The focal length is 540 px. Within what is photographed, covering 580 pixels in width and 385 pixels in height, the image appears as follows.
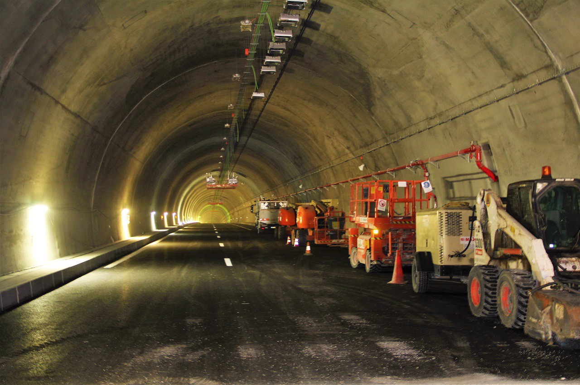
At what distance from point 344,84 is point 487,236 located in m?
11.1

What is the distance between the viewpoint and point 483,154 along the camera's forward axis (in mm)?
13672

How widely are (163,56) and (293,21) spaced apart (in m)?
4.11

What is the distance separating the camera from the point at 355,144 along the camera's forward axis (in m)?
22.8

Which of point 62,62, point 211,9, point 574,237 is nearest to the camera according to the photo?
point 574,237

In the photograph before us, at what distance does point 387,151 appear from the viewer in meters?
19.9

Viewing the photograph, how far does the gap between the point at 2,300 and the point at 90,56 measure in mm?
5753

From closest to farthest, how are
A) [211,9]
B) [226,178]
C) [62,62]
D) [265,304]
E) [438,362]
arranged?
[438,362] → [265,304] → [62,62] → [211,9] → [226,178]

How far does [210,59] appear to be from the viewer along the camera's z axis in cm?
1828

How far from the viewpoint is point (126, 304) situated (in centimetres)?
945

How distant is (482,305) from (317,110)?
1598 centimetres

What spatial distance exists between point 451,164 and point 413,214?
81.5 inches

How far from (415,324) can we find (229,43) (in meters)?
11.9

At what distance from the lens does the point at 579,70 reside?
958 cm

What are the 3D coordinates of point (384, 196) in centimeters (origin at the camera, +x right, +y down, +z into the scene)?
(281, 13, 1602)

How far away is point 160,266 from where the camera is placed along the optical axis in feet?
51.8

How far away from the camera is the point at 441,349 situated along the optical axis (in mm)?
6398

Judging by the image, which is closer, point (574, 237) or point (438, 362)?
point (438, 362)

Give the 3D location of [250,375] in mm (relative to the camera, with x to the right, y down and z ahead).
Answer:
(-391, 1809, 5344)

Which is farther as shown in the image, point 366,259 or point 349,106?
point 349,106

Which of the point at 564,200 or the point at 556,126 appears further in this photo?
the point at 556,126

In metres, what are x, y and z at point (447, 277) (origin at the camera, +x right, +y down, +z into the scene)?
(3.15, 1.70, 10.84)

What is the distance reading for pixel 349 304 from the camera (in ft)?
31.3
